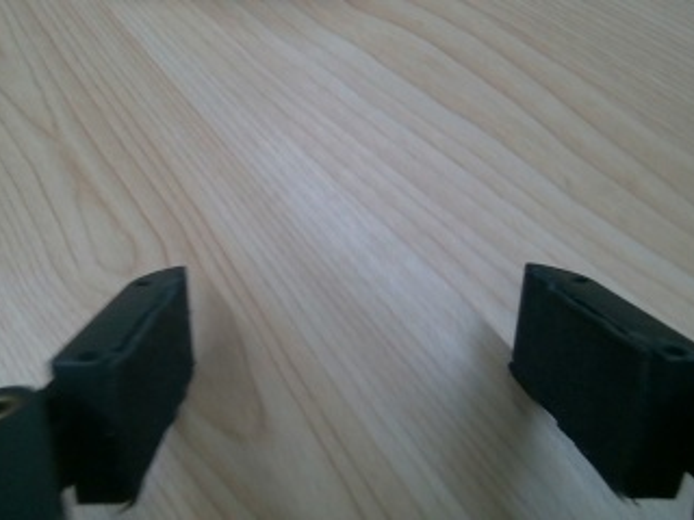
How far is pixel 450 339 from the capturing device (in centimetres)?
10.9

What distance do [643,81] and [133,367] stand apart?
0.555ft

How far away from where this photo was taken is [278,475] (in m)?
0.09

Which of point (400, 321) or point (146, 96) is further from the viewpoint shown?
point (146, 96)

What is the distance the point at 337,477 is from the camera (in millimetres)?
93

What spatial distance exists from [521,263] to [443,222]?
2.2 centimetres

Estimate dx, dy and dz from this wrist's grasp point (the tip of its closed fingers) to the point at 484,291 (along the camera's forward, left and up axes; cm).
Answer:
(0.3, -3.2, -0.1)

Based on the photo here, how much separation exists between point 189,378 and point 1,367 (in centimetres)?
4.3

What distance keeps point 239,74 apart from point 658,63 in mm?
135

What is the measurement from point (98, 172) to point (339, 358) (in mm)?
83

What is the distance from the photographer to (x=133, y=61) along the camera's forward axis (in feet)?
0.48

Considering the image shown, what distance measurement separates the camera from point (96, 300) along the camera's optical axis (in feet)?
0.35

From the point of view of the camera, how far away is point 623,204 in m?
0.13

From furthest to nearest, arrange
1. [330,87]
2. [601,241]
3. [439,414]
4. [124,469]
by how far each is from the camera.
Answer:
1. [330,87]
2. [601,241]
3. [439,414]
4. [124,469]

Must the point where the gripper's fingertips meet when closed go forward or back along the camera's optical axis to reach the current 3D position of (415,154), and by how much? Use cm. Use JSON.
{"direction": "forward", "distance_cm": 2.2}

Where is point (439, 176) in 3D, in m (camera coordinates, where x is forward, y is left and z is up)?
(0.131, -0.025, 0.023)

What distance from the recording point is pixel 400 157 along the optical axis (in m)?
0.13

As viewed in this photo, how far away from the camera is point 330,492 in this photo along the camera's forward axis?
0.09 m

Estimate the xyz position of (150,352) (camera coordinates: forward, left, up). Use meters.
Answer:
(0.068, 0.029, -0.014)

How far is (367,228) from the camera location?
0.12 metres

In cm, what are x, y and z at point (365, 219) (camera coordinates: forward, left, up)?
(12.3, -0.5, 1.0)

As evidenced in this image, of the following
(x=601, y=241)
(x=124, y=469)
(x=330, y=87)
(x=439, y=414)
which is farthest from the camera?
(x=330, y=87)

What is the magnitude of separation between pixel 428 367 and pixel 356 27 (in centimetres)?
11.7

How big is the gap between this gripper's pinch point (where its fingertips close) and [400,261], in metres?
0.01

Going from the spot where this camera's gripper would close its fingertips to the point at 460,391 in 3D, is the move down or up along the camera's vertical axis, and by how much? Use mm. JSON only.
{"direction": "down", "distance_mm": 22}

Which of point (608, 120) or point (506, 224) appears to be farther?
point (608, 120)

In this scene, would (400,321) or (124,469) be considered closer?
(124,469)
